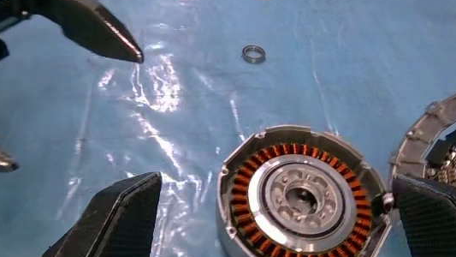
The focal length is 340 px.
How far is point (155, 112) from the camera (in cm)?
24.7
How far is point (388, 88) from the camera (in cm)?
29.4
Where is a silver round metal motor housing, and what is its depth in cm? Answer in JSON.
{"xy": [298, 226], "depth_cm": 16.2}
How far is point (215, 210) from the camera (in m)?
0.204
